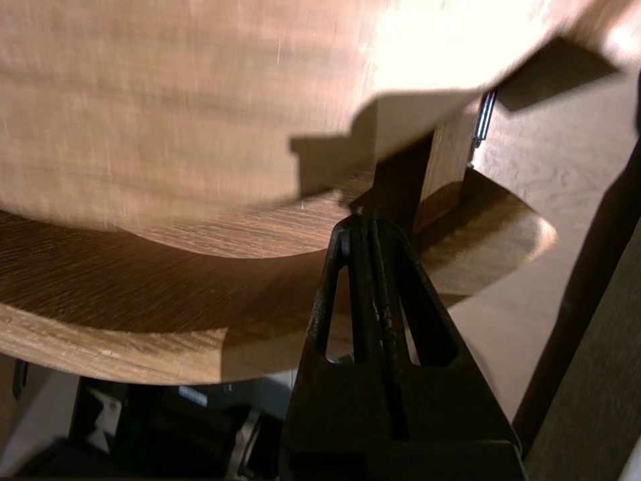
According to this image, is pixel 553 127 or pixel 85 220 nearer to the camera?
pixel 85 220

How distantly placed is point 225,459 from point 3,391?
2.240ft

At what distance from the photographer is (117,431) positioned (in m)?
0.652

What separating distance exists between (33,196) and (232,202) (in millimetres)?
72

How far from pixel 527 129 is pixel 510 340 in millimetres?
320

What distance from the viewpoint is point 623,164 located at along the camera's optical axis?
0.587 m

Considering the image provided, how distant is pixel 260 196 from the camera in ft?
0.457

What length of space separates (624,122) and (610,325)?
28.7cm

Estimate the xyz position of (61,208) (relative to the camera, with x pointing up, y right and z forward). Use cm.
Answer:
(1.2, -9.2, 15.2)

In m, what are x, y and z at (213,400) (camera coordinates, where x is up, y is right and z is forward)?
(-0.206, -0.138, 0.552)

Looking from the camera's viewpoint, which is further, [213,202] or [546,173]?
[546,173]

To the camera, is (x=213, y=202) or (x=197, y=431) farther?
(x=197, y=431)

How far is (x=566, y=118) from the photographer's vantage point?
59.4 centimetres

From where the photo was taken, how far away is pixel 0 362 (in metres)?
0.948

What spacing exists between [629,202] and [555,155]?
0.119 m

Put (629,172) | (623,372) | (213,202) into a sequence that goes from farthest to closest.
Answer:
(629,172), (623,372), (213,202)

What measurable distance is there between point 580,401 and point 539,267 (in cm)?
21.7

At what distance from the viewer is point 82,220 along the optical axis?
151 millimetres

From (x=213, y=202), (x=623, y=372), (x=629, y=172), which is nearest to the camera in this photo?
(x=213, y=202)

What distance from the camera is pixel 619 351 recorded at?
0.450m

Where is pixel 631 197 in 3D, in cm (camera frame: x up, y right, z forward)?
(6.0, 43.3, 59.3)

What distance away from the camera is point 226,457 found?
2.009 feet

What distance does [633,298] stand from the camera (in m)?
0.456
